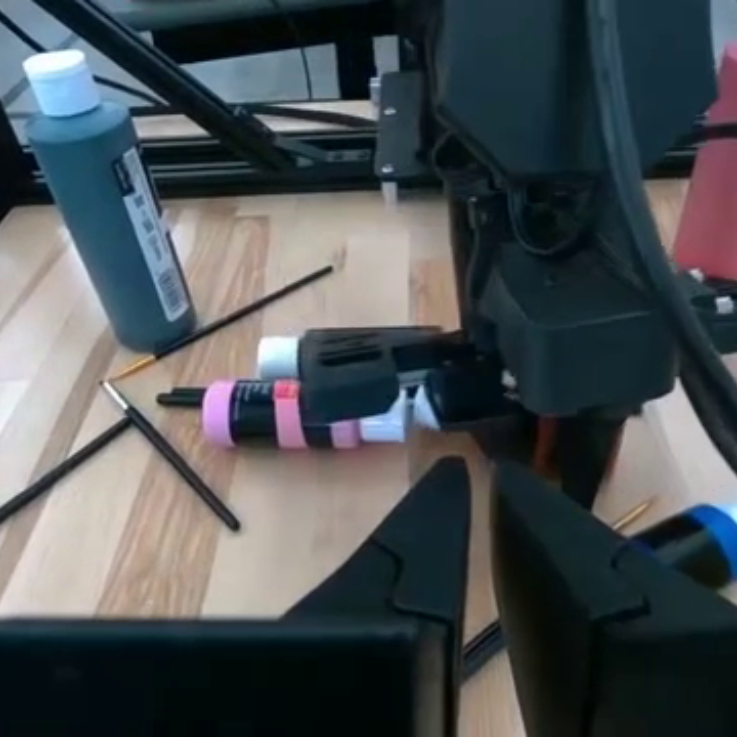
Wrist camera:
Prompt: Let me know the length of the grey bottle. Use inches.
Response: Roughly 6.2 inches at its longest.

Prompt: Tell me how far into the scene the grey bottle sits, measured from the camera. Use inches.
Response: It's 12.2 inches away.

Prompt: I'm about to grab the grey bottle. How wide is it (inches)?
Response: I'd estimate 1.9 inches.

